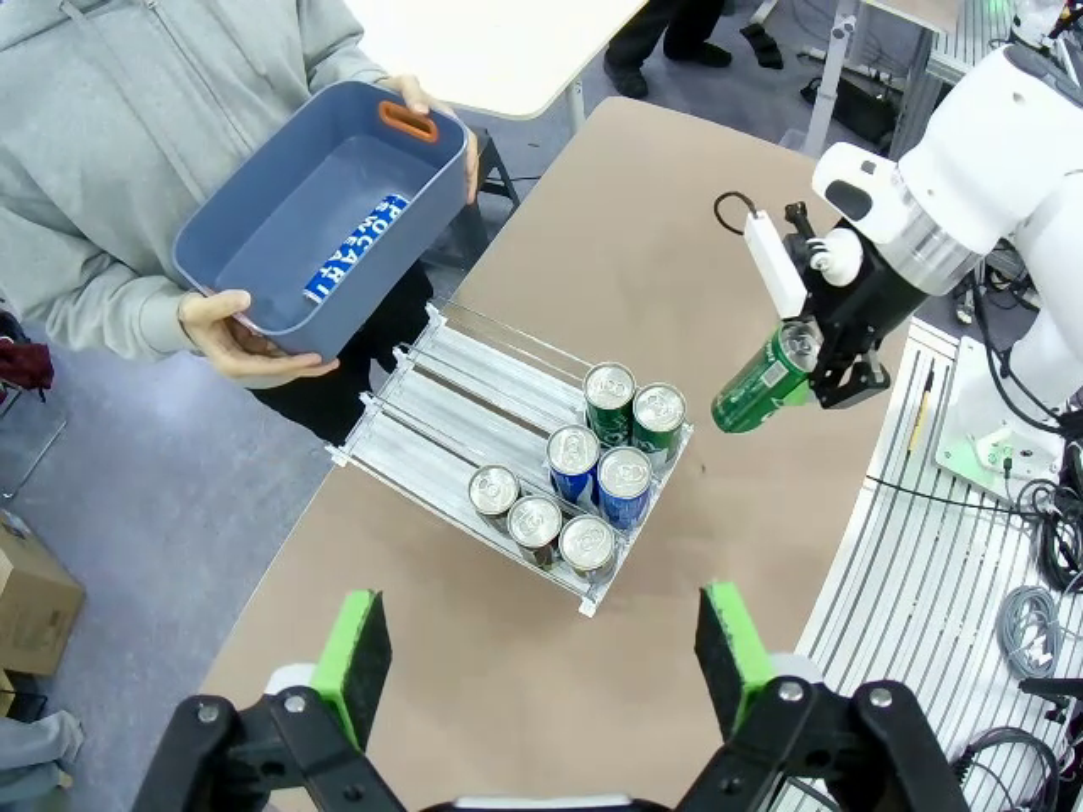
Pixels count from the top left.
If I drew a straight line from the blue can at <626, 466> to the smooth blue rectangular bin at <351, 151>, how long would it be?
18.8 inches
Determine the physical width of the blue can at <626, 466>.
1.8 inches
So how far away from us is the blue can at <626, 466> in this picture?
22.1 inches
